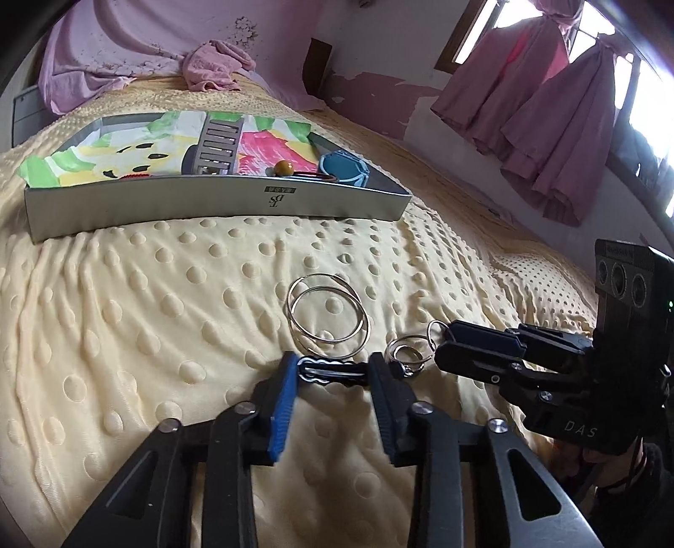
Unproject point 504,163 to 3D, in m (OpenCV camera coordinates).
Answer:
(0.635, -0.482, 0.717)

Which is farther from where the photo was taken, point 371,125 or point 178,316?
point 371,125

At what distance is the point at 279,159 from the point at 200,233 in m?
0.22

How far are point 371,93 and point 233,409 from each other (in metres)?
1.64

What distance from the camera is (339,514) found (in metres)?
0.07

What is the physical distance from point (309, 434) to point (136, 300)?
9.4 centimetres

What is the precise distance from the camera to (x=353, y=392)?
11.4 cm

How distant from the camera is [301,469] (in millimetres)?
81

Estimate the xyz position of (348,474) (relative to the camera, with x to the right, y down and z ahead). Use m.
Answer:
(0.006, 0.071, 0.085)

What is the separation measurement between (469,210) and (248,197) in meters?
0.81

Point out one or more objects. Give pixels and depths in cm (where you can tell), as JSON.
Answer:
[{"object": "pink cloth", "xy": [211, 63]}, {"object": "blue case", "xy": [343, 169], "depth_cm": 25.2}, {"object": "black clip keychain", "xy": [333, 372], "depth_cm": 11.2}, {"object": "orange bead", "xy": [283, 167], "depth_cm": 20.5}, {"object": "grey tray", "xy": [211, 205], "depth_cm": 14.3}]

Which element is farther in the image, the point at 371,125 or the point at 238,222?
the point at 371,125

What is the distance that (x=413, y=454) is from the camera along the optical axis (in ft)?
0.20

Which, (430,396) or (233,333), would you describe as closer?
(233,333)

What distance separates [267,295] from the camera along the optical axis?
130 mm

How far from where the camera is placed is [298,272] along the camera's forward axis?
0.489ft

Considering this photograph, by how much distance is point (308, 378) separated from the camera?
110 millimetres

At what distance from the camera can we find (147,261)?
104mm
